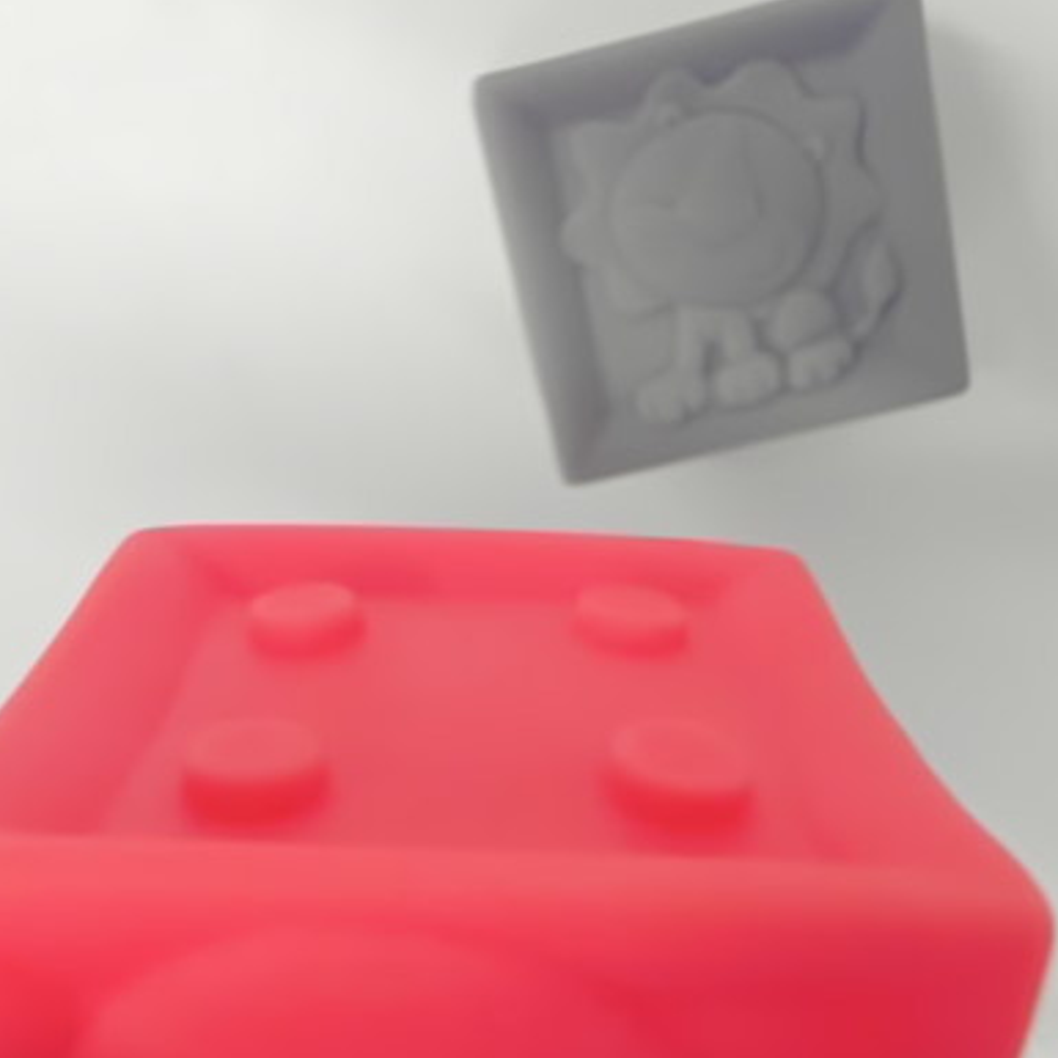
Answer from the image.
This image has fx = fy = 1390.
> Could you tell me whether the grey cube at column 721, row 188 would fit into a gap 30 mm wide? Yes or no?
no
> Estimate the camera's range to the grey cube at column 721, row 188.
The grey cube at column 721, row 188 sits 17.5 cm from the camera.
